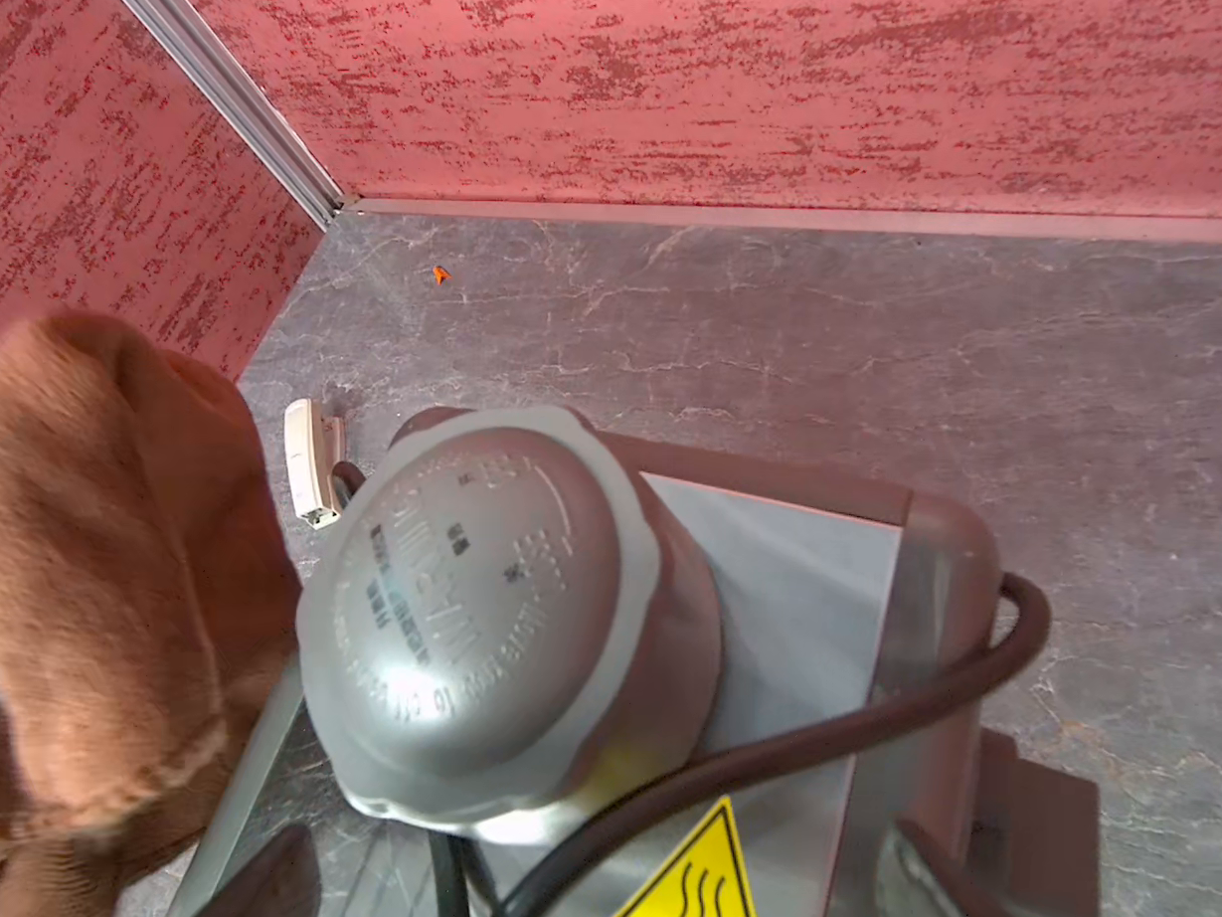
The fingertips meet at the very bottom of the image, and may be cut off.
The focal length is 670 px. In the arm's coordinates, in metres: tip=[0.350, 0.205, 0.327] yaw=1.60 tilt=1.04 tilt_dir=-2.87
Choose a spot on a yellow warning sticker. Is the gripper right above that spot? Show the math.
Yellow warning sticker: at (688, 916)
Spot straight below the gripper: (598, 870)
Gap right in the image ≈ 0.003 m
Gap up in the image ≈ -0.005 m
Image right, in the arm's axes = (cos(yaw), sin(yaw)) = (cos(1.60), sin(1.60)) = (-0.029, 1.000)
Image up, in the arm's axes = (-sin(yaw), cos(yaw)) = (-1.000, -0.029)
Move = gap right × image right + gap up × image up = 0.003 × (-0.029, 1.000) + (-0.005) × (-1.000, -0.029) = (0.005, 0.003) m
New position = tip + move = (0.350, 0.205) + (0.005, 0.003) = (0.355, 0.208) m
Distance to move = √(0.005² + 0.003²) = 0.006 m
Lined up (within 0.02 m)? 0.006 < 0.02, so yes
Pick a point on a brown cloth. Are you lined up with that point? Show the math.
Brown cloth: at (91, 522)
Spot straight below the gripper: (598, 870)
Gap right in the image ≈ -0.096 m
Gap up in the image ≈ 0.056 m
Image right, in the arm's axes = (cos(yaw), sin(yaw)) = (cos(1.60), sin(1.60)) = (-0.029, 1.000)
Image up, in the arm's axes = (-sin(yaw), cos(yaw)) = (-1.000, -0.029)
Move = gap right × image right + gap up × image up = -0.096 × (-0.029, 1.000) + 0.056 × (-1.000, -0.029) = (-0.053, -0.098) m
New position = tip + move = (0.350, 0.205) + (-0.053, -0.098) = (0.297, 0.107) m
Distance to move = √((-0.053)² + (-0.098)²) = 0.111 m
Lined up (within 0.02 m)? 0.111 ≥ 0.02, so no
